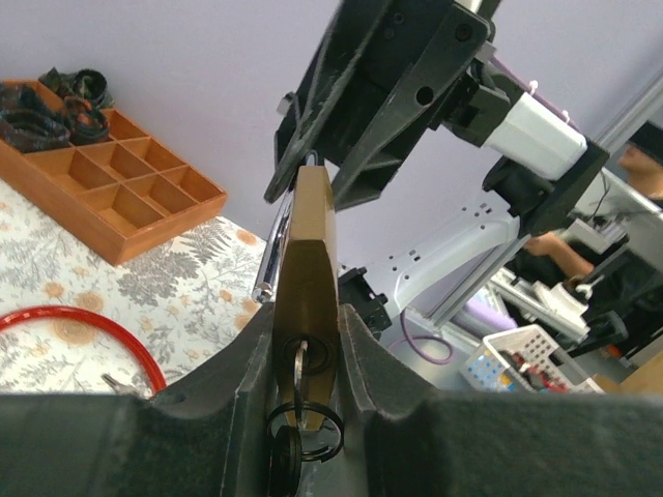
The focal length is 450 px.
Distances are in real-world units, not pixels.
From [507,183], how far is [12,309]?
562 mm

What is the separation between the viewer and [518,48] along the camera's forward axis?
0.715m

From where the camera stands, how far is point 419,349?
2.673 ft

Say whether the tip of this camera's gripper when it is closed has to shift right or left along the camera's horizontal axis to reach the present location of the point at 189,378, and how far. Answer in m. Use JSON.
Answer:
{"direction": "left", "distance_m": 0.019}

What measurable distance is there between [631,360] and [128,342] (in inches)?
195.11

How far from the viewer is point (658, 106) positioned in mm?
727

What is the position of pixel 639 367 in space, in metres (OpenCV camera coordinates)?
(2.865, 1.105, 4.206)

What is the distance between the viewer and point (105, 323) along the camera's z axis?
46.8 centimetres

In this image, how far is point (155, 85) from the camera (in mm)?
764

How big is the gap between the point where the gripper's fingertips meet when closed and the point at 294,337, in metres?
0.036

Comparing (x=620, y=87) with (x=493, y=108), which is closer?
(x=493, y=108)

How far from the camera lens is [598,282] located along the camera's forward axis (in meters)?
1.390

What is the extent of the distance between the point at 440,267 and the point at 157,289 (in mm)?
357

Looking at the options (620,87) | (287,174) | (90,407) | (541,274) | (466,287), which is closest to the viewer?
(90,407)

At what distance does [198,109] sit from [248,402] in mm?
788

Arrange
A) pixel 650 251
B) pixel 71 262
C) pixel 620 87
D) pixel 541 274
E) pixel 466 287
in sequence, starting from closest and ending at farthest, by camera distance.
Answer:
1. pixel 71 262
2. pixel 620 87
3. pixel 466 287
4. pixel 650 251
5. pixel 541 274

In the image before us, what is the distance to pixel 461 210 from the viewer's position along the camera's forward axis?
1.839 ft

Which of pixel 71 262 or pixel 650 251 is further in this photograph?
pixel 650 251

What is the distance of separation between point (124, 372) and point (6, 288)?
0.491 ft

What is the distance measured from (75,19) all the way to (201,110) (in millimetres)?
247

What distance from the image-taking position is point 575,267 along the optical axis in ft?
4.560

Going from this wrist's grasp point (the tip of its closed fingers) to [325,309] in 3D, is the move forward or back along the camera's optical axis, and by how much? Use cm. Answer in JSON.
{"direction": "back", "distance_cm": 3.9}

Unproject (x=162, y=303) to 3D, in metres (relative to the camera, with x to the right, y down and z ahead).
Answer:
(-0.212, 0.070, 0.548)

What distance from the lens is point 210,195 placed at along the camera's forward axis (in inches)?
29.98

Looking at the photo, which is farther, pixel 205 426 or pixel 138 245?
pixel 138 245

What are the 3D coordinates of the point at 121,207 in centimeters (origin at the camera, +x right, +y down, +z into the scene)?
(-29.9, -5.8, 62.2)

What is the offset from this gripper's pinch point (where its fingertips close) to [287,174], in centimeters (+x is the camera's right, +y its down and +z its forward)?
(-1.2, -5.5, 5.7)
